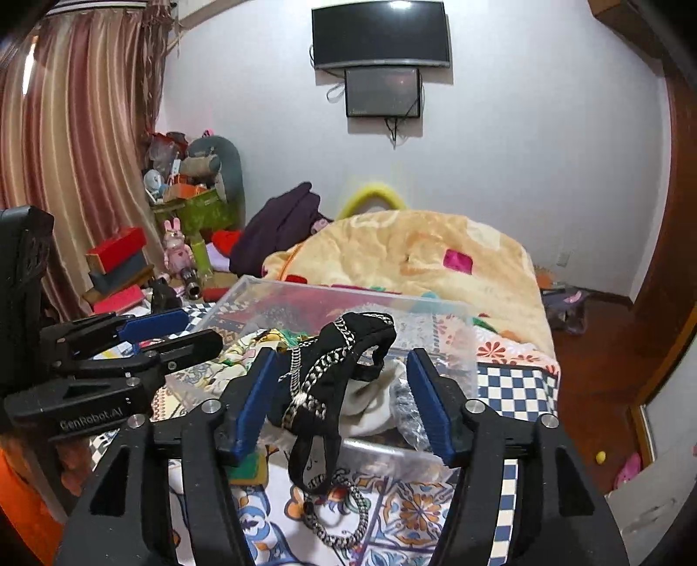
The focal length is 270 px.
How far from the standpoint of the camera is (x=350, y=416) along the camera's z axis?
164mm

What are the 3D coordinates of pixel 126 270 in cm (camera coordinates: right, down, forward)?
(-93.1, -8.1, 89.8)

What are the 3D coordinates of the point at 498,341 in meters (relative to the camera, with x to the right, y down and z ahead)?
(0.225, 0.076, 0.334)

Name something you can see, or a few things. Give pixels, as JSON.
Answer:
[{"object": "silver chain", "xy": [316, 371]}]

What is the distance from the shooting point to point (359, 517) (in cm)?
15.3

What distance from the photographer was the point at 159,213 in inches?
56.14

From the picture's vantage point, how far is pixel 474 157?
121.7 centimetres

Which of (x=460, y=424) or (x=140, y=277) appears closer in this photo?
(x=460, y=424)

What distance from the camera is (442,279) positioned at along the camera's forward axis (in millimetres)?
597

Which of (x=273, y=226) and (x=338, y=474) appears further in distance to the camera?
(x=273, y=226)

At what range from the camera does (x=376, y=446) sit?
0.14 metres

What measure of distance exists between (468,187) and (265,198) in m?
1.30

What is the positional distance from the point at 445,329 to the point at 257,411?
22.6cm

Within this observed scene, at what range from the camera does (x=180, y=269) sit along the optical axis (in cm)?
100.8

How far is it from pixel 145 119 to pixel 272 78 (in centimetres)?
106.1

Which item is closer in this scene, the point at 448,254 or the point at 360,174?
the point at 448,254

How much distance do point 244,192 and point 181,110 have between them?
0.92 m

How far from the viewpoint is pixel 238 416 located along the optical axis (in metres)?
0.07
